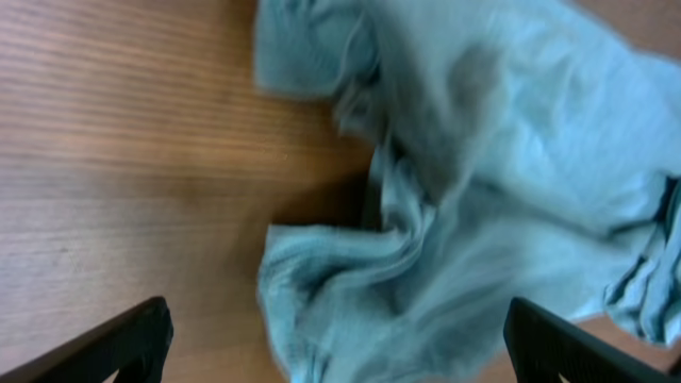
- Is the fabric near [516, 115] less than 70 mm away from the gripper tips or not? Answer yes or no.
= no
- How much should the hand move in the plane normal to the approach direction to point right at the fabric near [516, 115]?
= right by 74 mm / up by 38 mm
